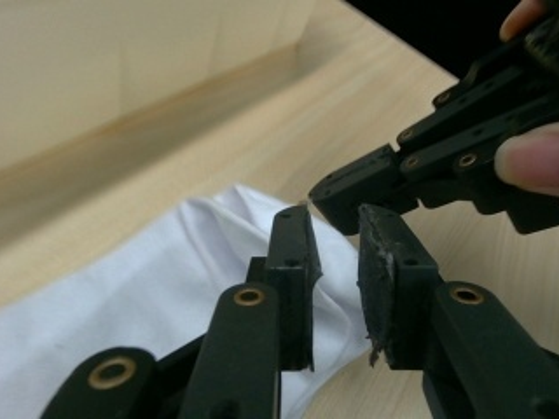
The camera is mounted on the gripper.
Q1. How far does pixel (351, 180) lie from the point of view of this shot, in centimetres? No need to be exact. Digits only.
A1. 15

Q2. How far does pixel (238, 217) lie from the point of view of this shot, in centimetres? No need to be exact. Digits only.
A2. 17

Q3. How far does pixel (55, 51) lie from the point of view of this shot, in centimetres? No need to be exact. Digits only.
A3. 14

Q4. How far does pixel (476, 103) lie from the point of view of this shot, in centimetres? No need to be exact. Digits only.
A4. 13

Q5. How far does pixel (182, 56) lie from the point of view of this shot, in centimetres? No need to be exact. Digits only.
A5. 19

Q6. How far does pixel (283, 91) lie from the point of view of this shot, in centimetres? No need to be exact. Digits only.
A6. 25

